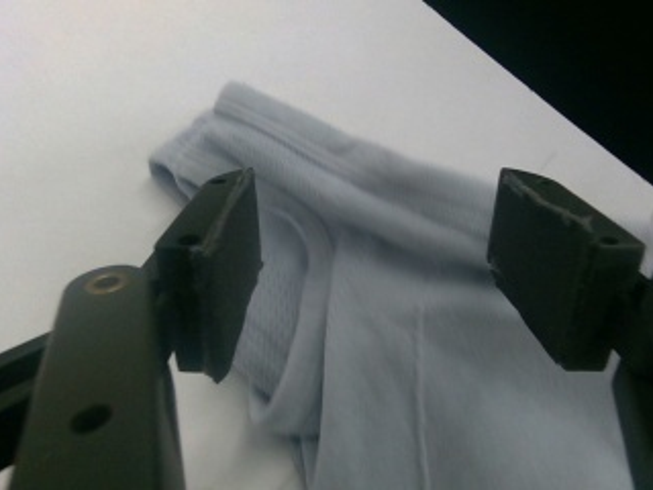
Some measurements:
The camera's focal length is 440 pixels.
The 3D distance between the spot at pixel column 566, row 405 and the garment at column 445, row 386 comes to six centimetres.
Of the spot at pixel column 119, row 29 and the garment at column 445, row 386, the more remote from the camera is the spot at pixel column 119, row 29.
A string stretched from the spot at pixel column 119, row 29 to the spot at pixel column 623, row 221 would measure thirty-six centimetres.
